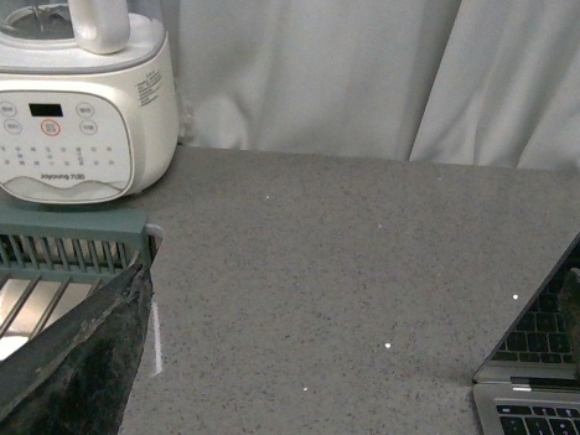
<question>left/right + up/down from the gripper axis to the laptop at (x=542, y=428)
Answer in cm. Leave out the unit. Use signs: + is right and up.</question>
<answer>(16.8, -27.2)</answer>
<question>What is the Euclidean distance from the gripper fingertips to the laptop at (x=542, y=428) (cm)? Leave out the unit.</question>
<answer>35.4</answer>
